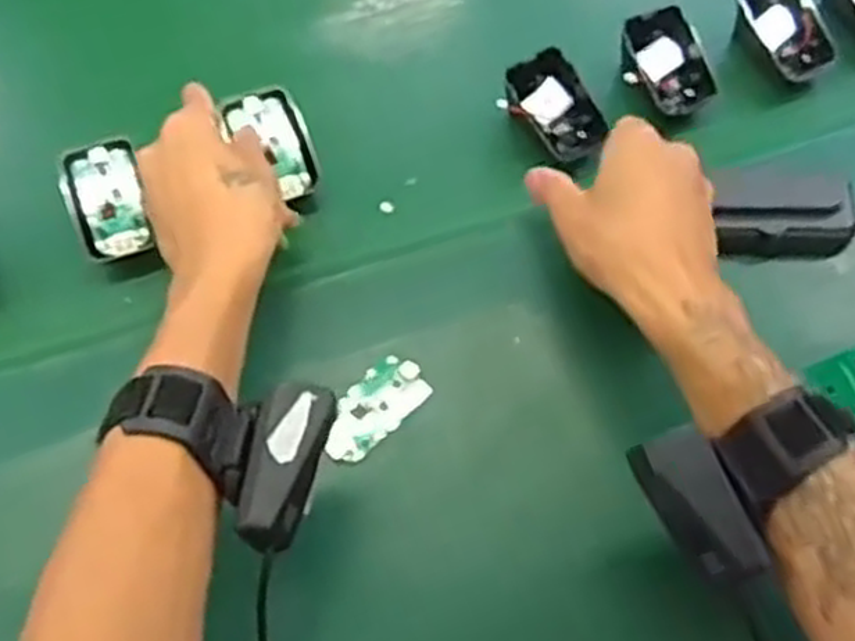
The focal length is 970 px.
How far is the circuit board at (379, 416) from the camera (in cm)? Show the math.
Edges: (326, 453), (419, 366)
True size ~ 6.8 cm
Size in pixels = sqrt((419 - 326)**2 + (453 - 366)**2) = 127 px
Depth = focal length * true size / size in pixels = 970 * 6.8 / 127 = 51.9 cm
